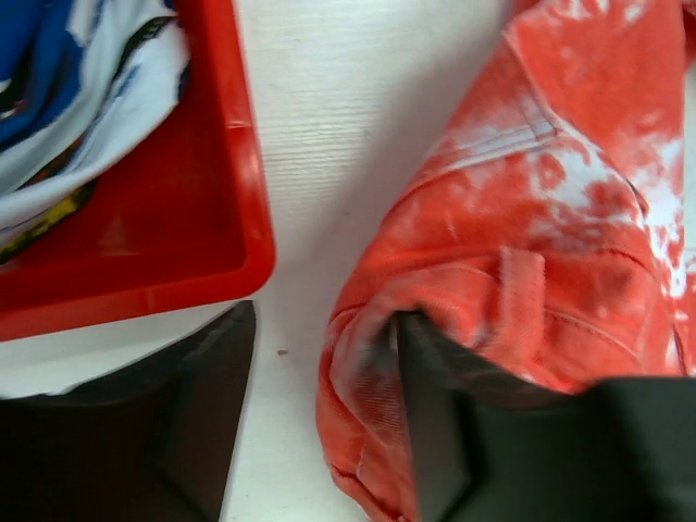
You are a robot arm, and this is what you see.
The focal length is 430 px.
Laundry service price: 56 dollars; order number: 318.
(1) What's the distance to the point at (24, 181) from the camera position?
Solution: 0.182 m
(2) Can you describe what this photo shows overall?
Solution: A dark two-fingered gripper reaches over a pale surface towards a crumpled red and white garment with a belt loop. To the left is a red plastic container holding folded fabric in blue, white, black and yellow.
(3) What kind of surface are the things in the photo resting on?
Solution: They are on a pale, whitish surface with a faint grain.
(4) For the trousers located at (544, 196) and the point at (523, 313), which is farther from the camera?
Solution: The trousers located at (544, 196)
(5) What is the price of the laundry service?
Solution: 56 dollars
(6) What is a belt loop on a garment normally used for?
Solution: It holds a belt in place around the waist.
